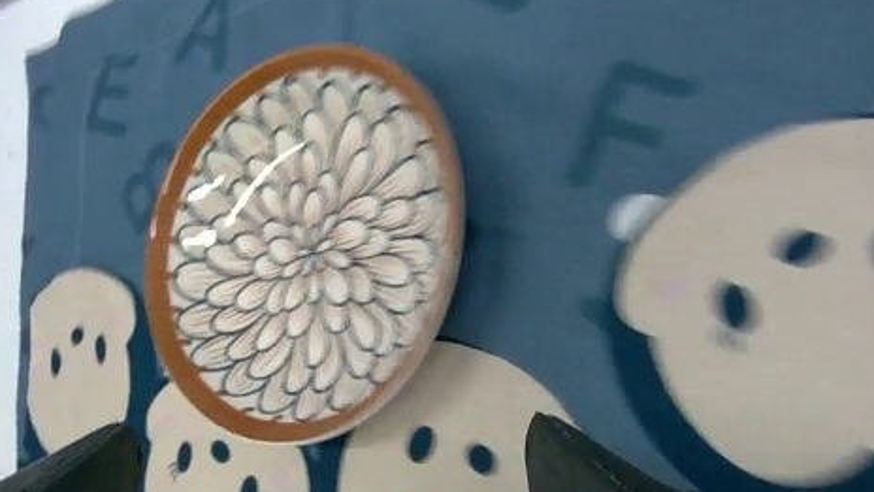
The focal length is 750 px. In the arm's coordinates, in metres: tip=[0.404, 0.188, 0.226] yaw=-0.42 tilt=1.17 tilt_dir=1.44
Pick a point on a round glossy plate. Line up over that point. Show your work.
Round glossy plate: at (306, 240)
Going straight down, the gripper lands at: (615, 462)
Gap right in the image ≈ -0.149 m
Gap up in the image ≈ 0.123 m
Image right, in the arm's axes = (cos(yaw), sin(yaw)) = (cos(-0.42), sin(-0.42)) = (0.913, -0.408)
Image up, in the arm's axes = (-sin(yaw), cos(yaw)) = (0.408, 0.913)
Move = gap right × image right + gap up × image up = -0.149 × (0.913, -0.408) + 0.123 × (0.408, 0.913) = (-0.086, 0.173) m
Target = tip + move = (0.404, 0.188) + (-0.086, 0.173) = (0.318, 0.361) m
Length of the move = √((-0.086)² + 0.173²) = 0.193 m
Lined up to begin with (within 0.02 m)? 0.193 ≥ 0.02, so no
